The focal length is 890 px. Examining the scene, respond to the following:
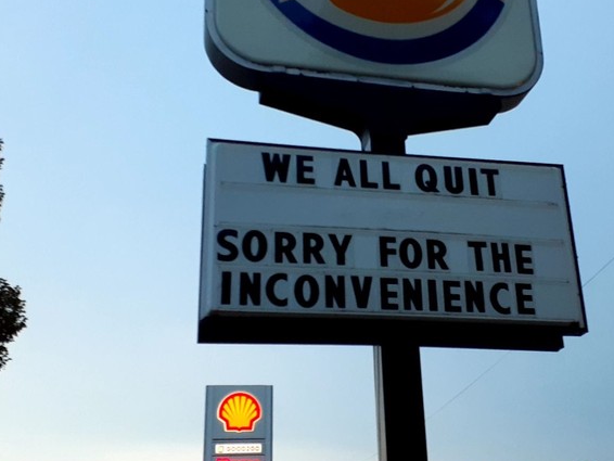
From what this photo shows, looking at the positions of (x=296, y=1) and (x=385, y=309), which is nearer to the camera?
(x=385, y=309)

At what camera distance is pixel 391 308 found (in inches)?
239

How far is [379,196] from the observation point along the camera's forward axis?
6443 mm

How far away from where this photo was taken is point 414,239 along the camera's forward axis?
6330mm

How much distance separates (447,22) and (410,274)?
2519mm

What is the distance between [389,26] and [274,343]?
284cm

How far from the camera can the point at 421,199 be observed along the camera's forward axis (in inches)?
257

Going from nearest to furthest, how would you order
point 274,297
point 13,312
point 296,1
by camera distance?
1. point 274,297
2. point 296,1
3. point 13,312

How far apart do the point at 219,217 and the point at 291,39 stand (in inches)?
72.9

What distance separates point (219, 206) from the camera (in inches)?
244

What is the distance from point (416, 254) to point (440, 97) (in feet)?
5.48

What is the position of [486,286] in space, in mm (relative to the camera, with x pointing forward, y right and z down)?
(6279, 1285, 403)

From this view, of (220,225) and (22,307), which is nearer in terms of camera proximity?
(220,225)

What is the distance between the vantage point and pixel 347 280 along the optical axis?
6125 millimetres

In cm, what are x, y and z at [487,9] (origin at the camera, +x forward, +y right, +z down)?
(771, 159, -195)

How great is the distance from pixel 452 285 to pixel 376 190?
2.92ft

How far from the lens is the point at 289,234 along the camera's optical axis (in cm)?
620

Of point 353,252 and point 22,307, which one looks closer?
point 353,252

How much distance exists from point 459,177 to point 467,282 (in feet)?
2.87

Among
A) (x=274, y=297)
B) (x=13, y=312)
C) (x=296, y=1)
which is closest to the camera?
(x=274, y=297)

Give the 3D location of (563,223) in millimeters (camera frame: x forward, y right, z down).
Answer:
(6691, 1966, -50)

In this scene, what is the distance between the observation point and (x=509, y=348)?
22.2ft

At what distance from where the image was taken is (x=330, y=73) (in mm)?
7122
